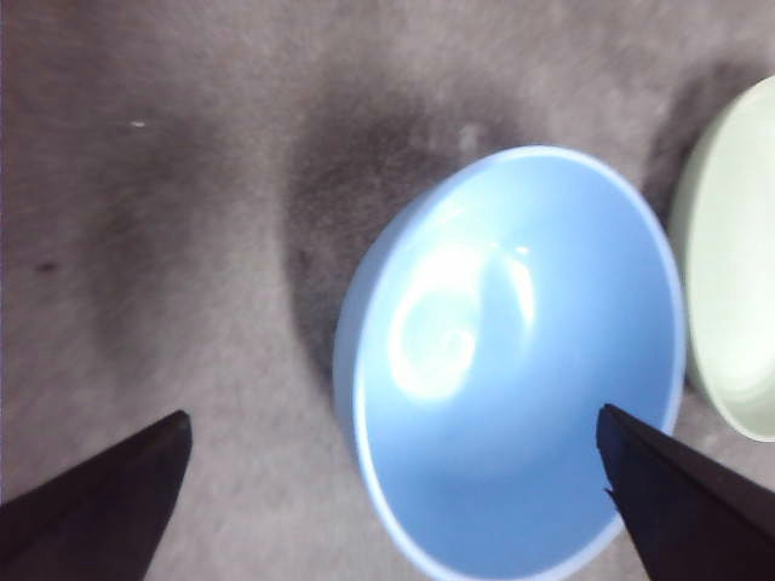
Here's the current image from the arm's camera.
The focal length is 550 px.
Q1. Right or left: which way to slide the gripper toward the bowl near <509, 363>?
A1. Easy: right.

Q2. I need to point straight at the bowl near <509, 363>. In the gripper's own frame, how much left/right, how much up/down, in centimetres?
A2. Move 4.5 cm right and 3.6 cm down.

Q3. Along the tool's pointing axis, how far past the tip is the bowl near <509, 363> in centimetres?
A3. 9.7 cm forward.

